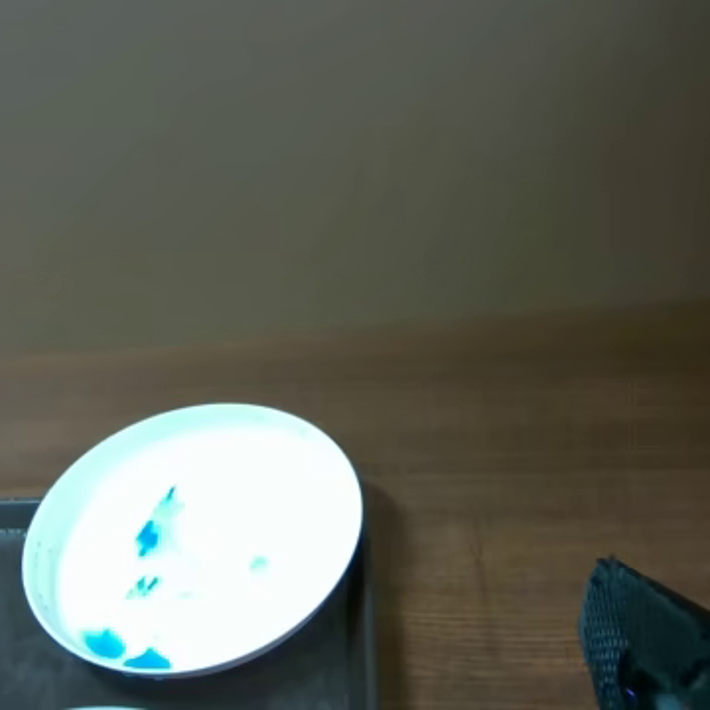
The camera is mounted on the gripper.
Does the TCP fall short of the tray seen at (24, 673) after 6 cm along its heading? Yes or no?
Yes.
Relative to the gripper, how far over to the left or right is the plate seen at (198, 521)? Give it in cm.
left by 4.5
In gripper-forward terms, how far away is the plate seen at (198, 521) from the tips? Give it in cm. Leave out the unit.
22.0
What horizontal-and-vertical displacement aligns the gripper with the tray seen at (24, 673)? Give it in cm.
left by 11.9 / down by 19.3
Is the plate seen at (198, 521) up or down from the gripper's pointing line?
down
